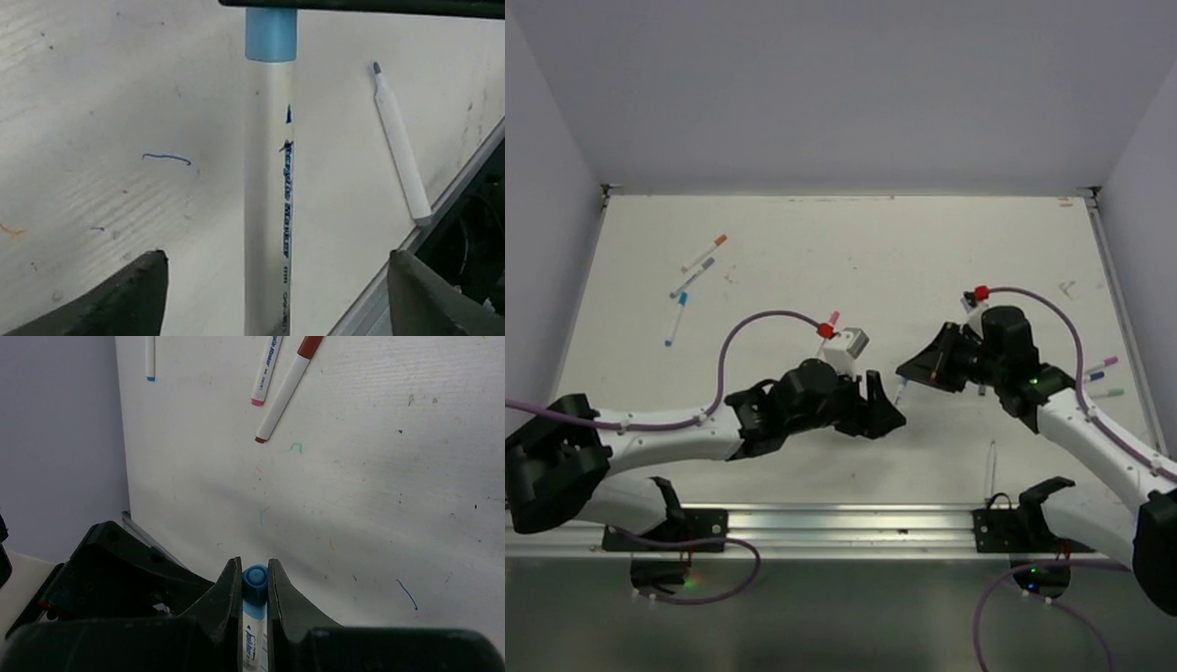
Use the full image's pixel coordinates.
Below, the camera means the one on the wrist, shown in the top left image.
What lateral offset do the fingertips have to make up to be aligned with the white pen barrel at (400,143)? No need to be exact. 6 cm right.
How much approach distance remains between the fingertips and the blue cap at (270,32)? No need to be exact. 3 cm.
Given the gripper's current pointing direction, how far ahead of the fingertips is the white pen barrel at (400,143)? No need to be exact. 16 cm.
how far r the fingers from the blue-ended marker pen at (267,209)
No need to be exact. 2 cm.
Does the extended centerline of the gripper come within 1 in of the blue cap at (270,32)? No.
